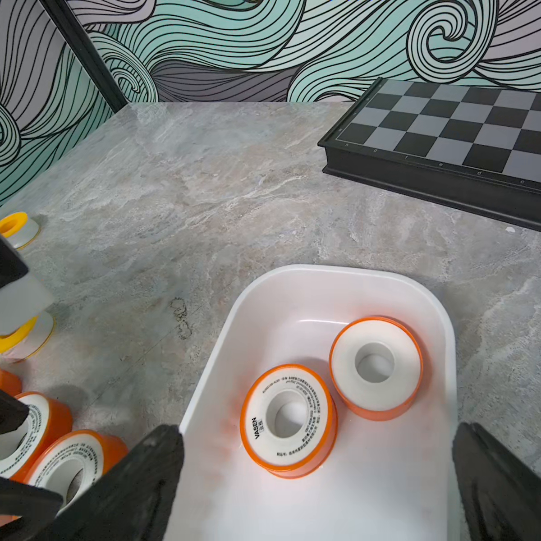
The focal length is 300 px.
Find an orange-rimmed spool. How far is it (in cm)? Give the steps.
Pixel: (288, 418)
Opposite edges: (242, 441), (333, 402)
Size in the image = √((333 − 242)² + (441 − 402)²) = 99 px
True size ≈ 7.0 cm
Distance = focal length × true size ÷ size in the image = 300 × 7.0 ÷ 99 = 21.2 cm
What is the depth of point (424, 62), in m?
0.466
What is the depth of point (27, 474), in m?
0.242
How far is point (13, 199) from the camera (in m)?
0.547
